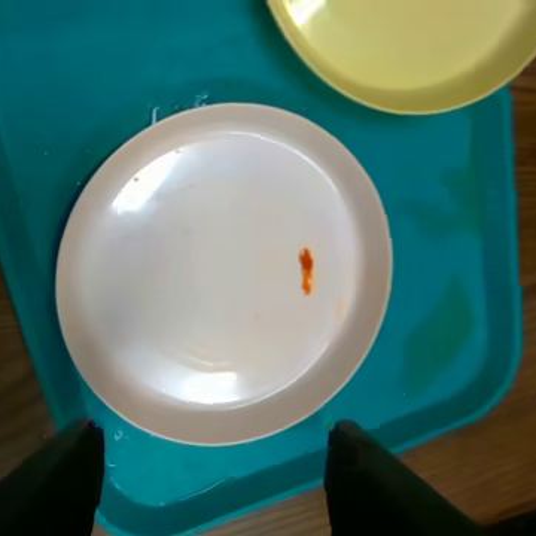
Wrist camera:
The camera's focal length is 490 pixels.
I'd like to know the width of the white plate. 18.8 cm
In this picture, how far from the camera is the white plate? 27.1 cm
